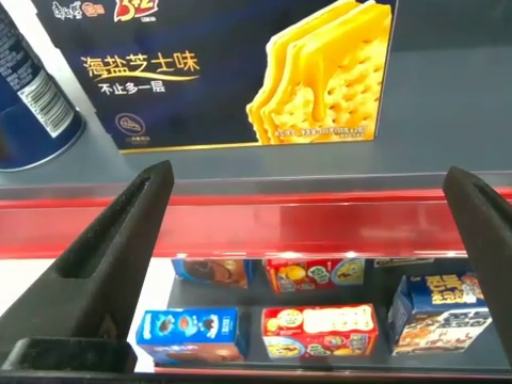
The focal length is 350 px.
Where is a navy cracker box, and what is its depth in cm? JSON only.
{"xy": [208, 74], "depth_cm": 18.0}
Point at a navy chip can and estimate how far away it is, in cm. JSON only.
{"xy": [6, 110], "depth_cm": 19.4}
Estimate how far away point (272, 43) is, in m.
0.16
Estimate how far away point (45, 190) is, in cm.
21.3
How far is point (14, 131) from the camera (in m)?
0.20
